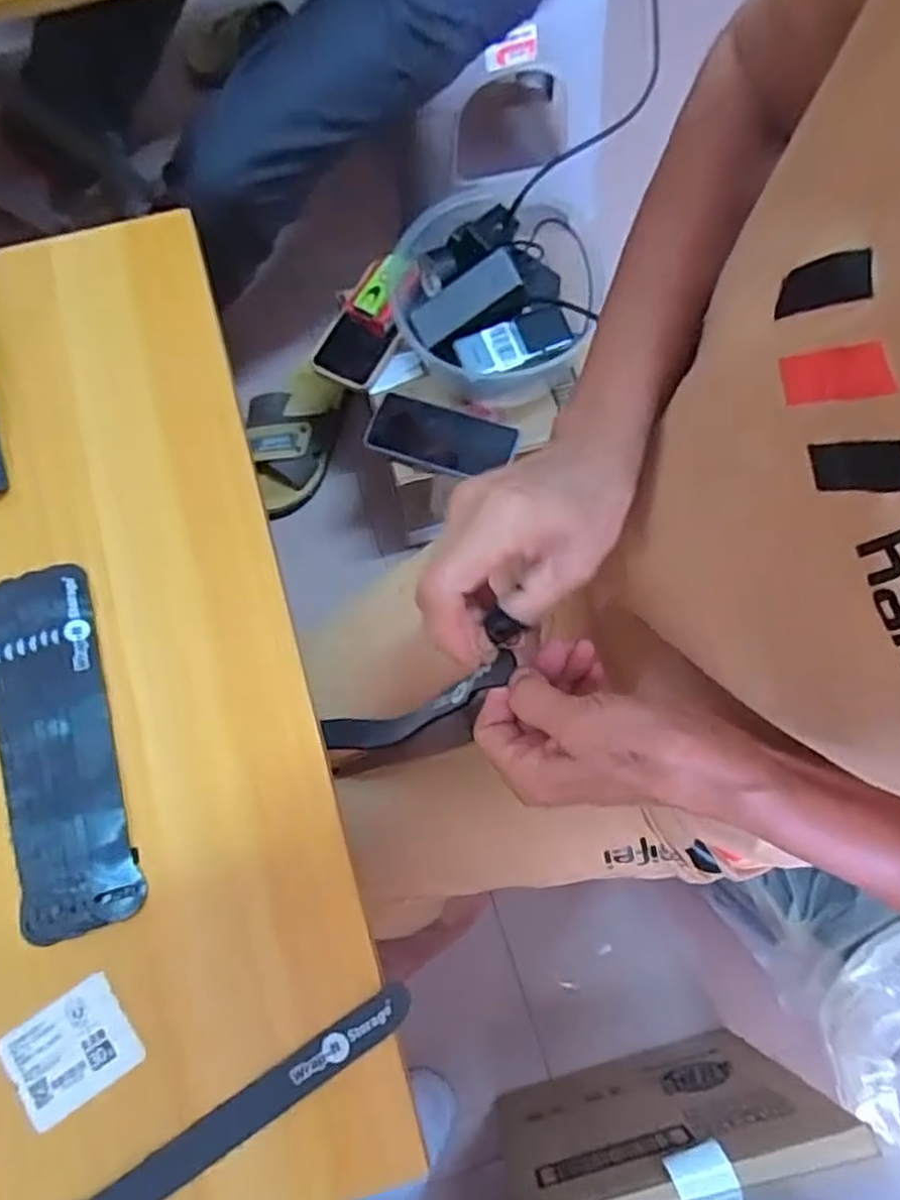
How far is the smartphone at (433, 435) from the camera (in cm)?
79.2
